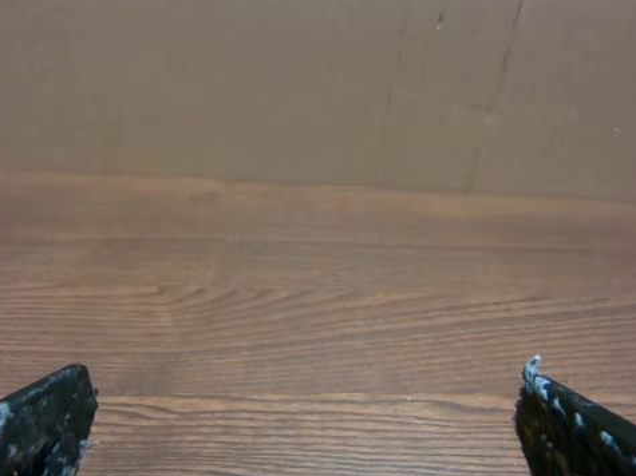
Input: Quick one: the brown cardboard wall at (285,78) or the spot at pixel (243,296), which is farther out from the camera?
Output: Ranking the spot at pixel (243,296) and the brown cardboard wall at (285,78) by depth, the farther comes out as the brown cardboard wall at (285,78).
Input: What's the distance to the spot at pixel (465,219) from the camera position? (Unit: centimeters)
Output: The camera sees the spot at pixel (465,219) at a depth of 57.2 centimetres.
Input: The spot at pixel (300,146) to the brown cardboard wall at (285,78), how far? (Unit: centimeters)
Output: From the spot at pixel (300,146) to the brown cardboard wall at (285,78) it is 9.2 centimetres.
